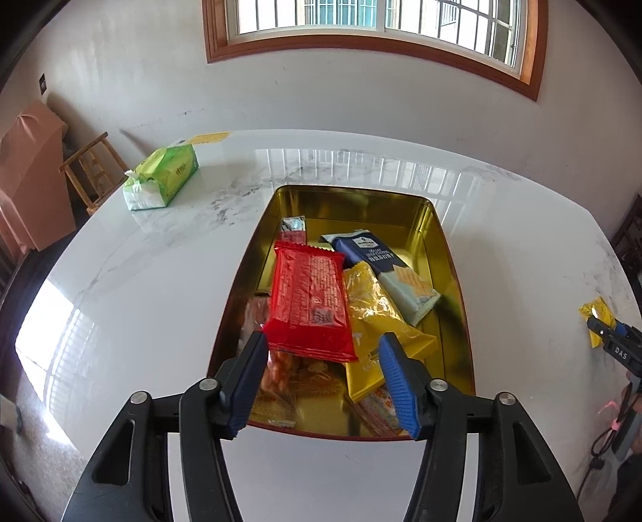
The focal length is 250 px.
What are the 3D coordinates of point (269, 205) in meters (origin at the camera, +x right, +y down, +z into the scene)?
(-0.053, -0.066, 0.240)

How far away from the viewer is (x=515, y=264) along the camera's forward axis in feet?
0.84

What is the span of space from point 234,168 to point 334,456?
17.54 inches

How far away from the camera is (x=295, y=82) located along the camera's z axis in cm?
82.5

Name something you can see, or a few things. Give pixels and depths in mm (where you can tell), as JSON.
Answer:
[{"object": "yellow foil pack", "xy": [376, 313], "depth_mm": 166}, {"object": "green tissue pack", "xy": [162, 177], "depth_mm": 315}, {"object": "orange-filled clear packet", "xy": [281, 370]}, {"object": "navy-and-pale-blue biscuit pack", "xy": [384, 269], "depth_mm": 210}, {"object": "red snack pack", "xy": [309, 305], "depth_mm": 154}, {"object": "gold tin", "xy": [453, 281], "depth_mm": 184}]

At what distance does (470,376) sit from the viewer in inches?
5.18

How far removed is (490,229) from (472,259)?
0.09m

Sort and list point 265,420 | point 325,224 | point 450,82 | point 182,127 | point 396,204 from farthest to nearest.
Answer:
point 182,127, point 450,82, point 325,224, point 396,204, point 265,420

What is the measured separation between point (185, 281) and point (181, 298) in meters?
0.02

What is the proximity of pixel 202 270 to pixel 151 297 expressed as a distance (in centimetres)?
7.1

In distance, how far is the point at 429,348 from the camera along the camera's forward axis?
6.20 inches

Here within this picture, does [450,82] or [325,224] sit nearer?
[325,224]

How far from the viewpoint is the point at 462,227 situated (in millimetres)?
298

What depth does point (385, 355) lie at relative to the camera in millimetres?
101

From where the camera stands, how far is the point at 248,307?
0.574 feet

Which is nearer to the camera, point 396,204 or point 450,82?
point 396,204

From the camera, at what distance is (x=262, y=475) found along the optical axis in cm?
13.2

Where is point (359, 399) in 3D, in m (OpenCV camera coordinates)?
(0.025, 0.083, 0.144)
